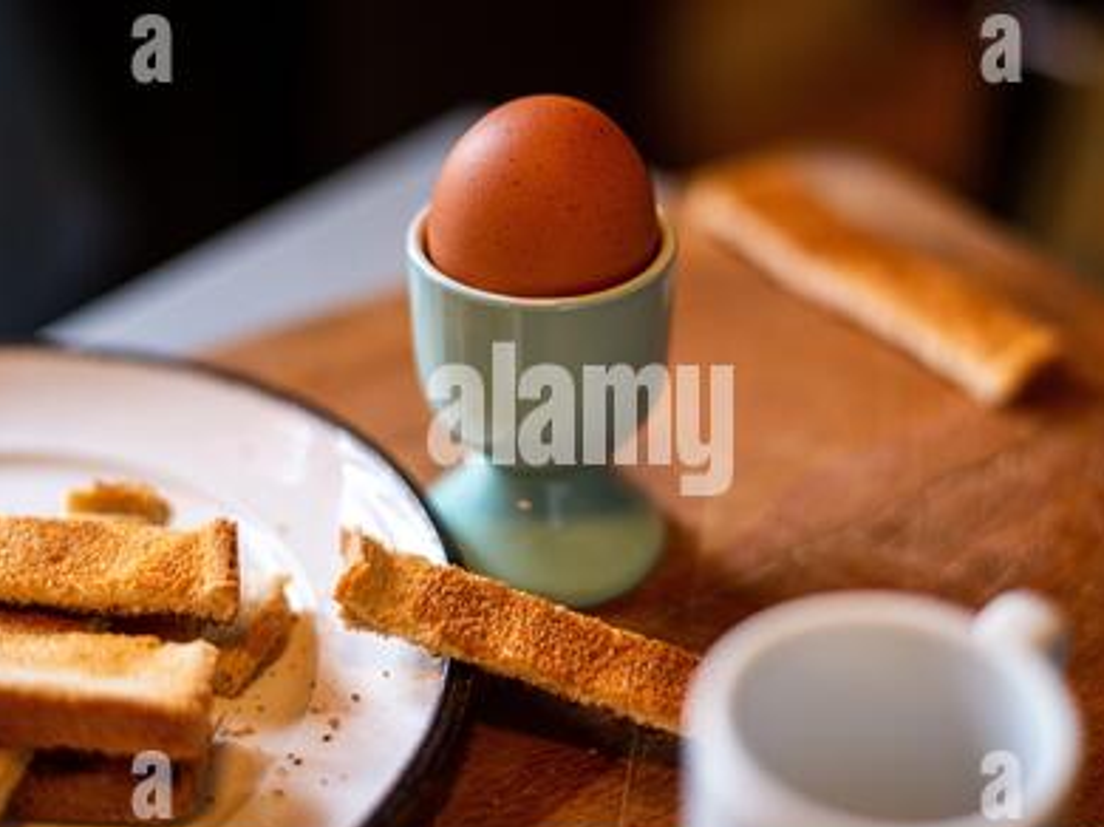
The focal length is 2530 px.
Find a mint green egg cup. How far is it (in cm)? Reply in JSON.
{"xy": [544, 499], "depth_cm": 52.1}
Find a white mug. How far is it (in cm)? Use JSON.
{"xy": [881, 726], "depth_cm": 41.7}
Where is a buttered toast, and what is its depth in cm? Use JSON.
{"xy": [513, 632], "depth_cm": 47.0}
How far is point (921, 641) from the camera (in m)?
0.409
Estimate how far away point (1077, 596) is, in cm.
52.1
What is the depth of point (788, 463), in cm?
56.4
